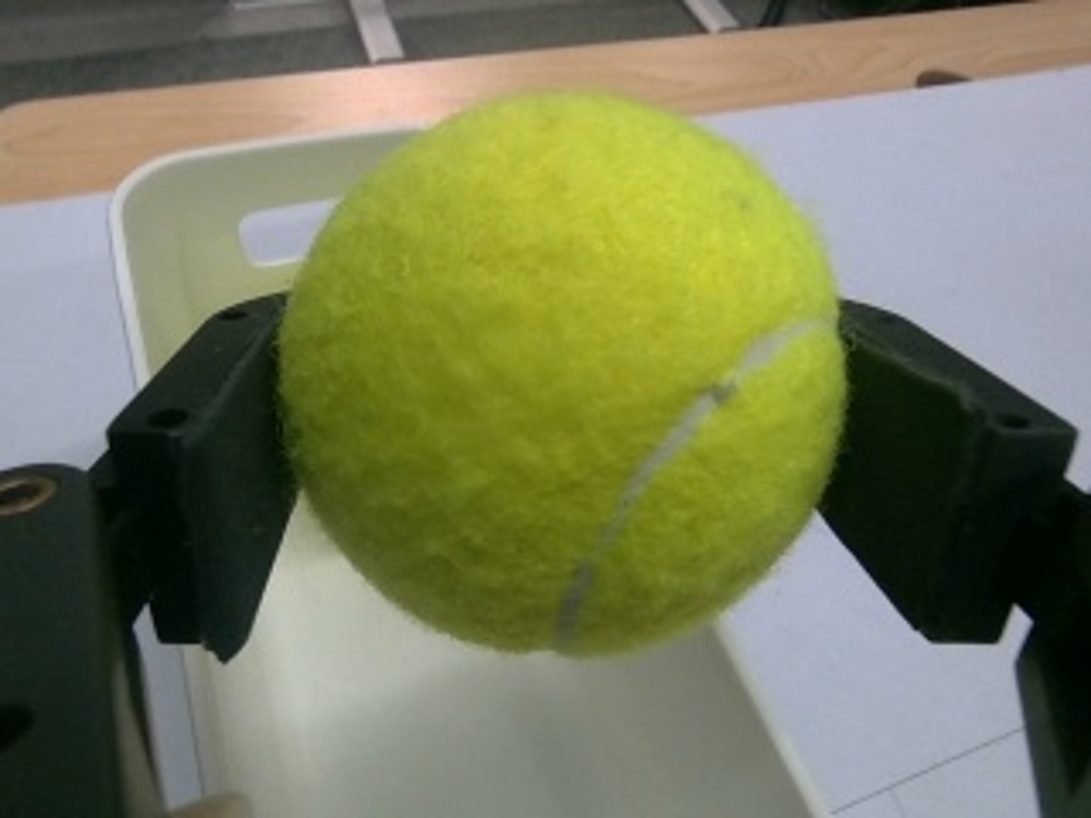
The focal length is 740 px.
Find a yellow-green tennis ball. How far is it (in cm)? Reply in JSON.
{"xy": [564, 366], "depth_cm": 5.8}
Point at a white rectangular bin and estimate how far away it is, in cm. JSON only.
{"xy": [189, 219], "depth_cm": 20.8}
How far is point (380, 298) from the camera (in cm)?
6.3
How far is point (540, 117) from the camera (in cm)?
6.5
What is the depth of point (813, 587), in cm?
24.5
